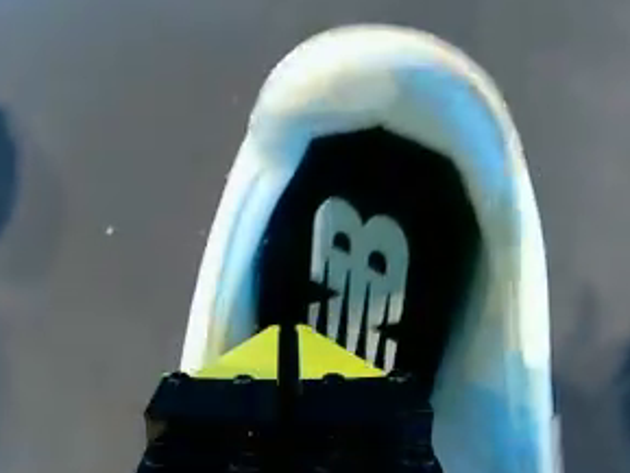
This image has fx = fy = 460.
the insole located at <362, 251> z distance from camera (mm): 133
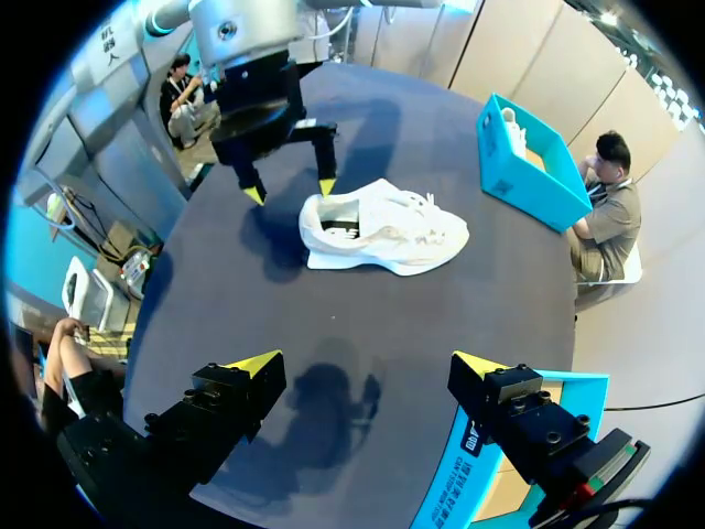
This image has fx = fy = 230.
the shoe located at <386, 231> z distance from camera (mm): 298
